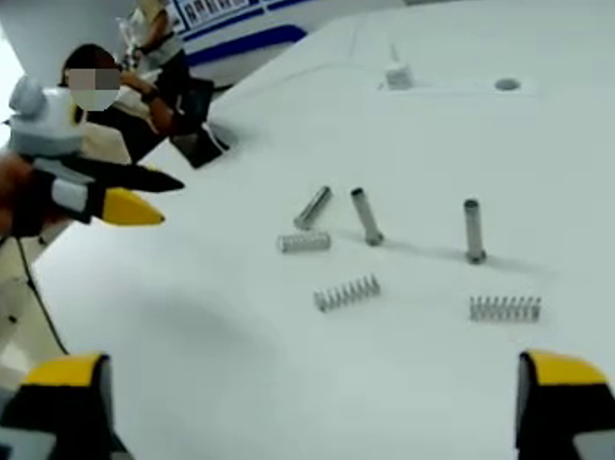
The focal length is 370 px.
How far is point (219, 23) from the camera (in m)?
3.163
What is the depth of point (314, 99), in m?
0.646
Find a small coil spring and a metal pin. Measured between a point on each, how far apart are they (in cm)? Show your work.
Small coil spring: at (367, 286), depth ~ 28.2 cm
Metal pin: at (358, 196), depth ~ 29.5 cm
Offset in the image plane ~ 7.1 cm
Depth offset = 29.5 - 28.2 = 1.3 cm
Total distance = sqrt(offset in the image plane**2 + depth offset**2) = sqrt(7.1**2 + 1.3**2) = 7.2 cm
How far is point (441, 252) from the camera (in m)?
0.289
